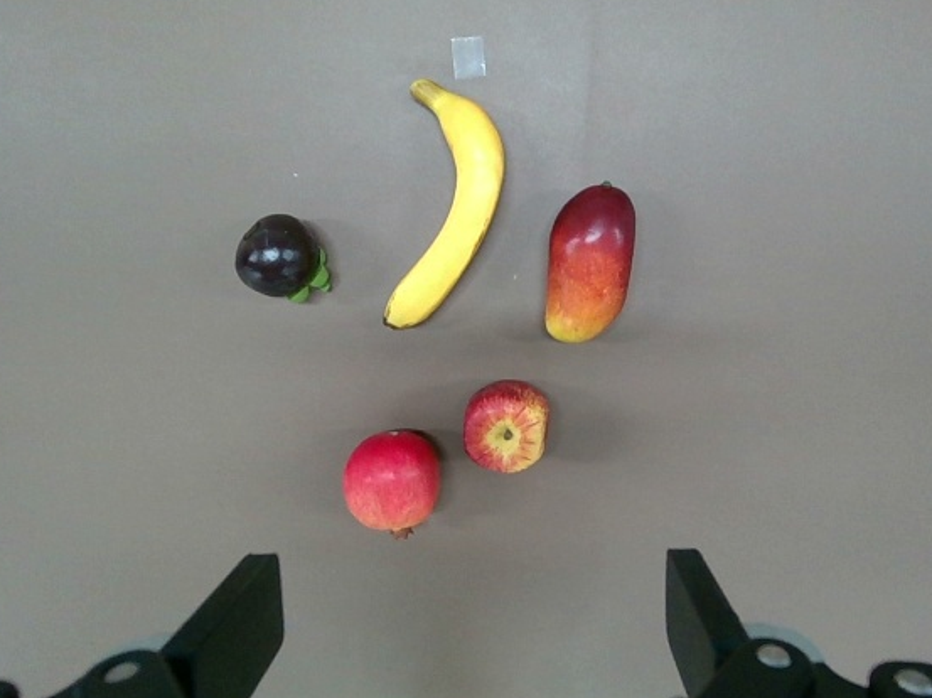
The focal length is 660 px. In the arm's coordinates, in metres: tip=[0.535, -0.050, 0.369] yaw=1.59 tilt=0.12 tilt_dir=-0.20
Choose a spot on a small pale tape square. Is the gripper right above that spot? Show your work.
Small pale tape square: at (467, 58)
Where the gripper would land: (518, 299)
Error right in the picture ≈ -0.034 m
Error up in the picture ≈ 0.187 m
Picture right, in the arm's axes = (cos(yaw), sin(yaw)) = (cos(1.59), sin(1.59)) = (-0.019, 1.000)
Picture up, in the arm's axes = (-sin(yaw), cos(yaw)) = (-1.000, -0.019)
Move = error right × picture right + error up × picture up = -0.034 × (-0.019, 1.000) + 0.187 × (-1.000, -0.019) = (-0.186, -0.038) m
Target = tip + move = (0.535, -0.050) + (-0.186, -0.038) = (0.349, -0.088) m
Distance to move = √((-0.186)² + (-0.038)²) = 0.190 m
Lined up (within 0.02 m)? 0.190 ≥ 0.02, so no
